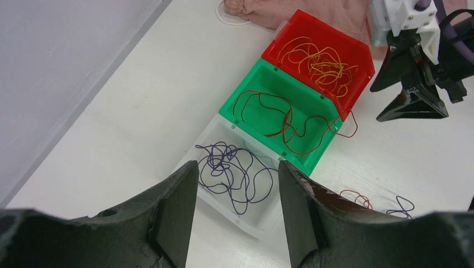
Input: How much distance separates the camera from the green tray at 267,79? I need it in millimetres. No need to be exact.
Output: 439
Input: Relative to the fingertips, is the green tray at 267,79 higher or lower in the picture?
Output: higher
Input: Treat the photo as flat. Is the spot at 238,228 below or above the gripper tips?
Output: below
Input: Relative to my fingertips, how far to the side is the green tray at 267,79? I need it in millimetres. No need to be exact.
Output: 52 right
